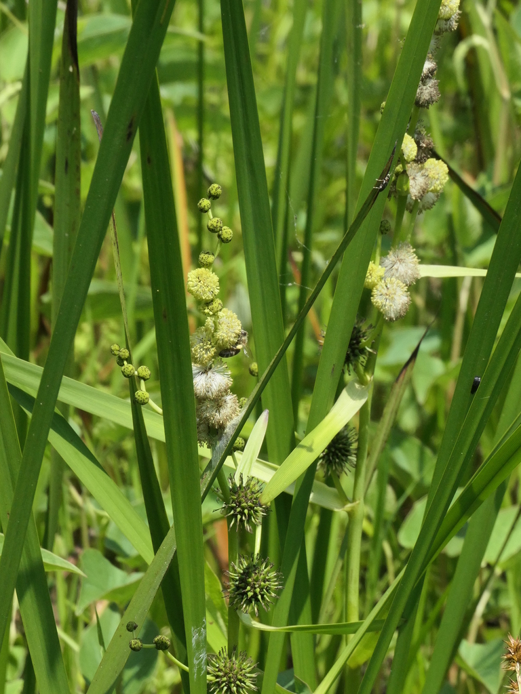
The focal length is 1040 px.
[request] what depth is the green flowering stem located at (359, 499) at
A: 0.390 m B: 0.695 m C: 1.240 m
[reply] A
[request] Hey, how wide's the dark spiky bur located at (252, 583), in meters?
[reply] 0.019 m
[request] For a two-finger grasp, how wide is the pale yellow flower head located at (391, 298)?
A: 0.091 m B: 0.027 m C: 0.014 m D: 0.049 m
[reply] C
